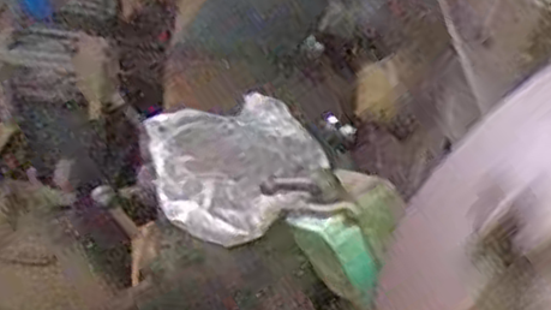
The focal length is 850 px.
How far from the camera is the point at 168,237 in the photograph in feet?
3.29

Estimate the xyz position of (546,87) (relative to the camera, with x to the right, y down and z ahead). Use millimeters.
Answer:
(140, -35, 454)

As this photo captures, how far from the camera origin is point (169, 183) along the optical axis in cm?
99.2

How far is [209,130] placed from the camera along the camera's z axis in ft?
3.46

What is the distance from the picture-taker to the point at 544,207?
0.41 metres

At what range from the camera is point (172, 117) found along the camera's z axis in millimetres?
1059

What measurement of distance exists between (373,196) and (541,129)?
23.0 centimetres

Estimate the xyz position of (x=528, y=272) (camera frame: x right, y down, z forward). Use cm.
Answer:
(12.0, 5.6, 41.3)

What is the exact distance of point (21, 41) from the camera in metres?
1.29

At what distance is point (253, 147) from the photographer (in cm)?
106.1

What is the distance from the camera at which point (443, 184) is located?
0.49 metres

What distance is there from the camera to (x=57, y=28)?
1.31 metres

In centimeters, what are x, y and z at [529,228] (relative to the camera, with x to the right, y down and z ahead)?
(12.0, 3.5, 41.2)
